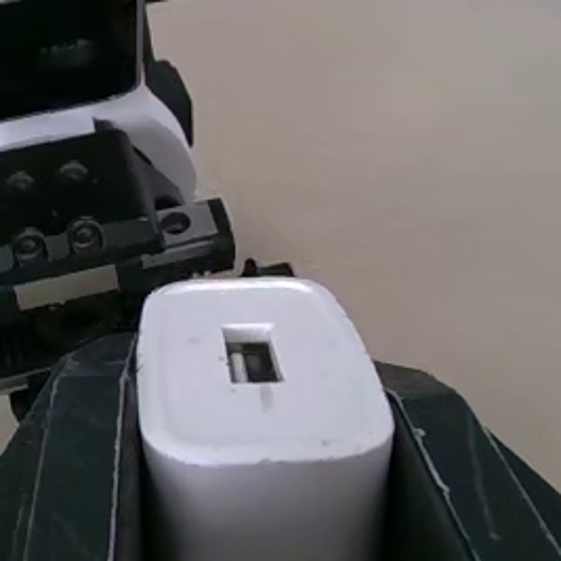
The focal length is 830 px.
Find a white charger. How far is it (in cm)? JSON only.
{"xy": [265, 425], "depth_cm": 7.1}
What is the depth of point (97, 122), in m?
0.168
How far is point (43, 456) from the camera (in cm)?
6.9
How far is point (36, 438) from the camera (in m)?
0.072
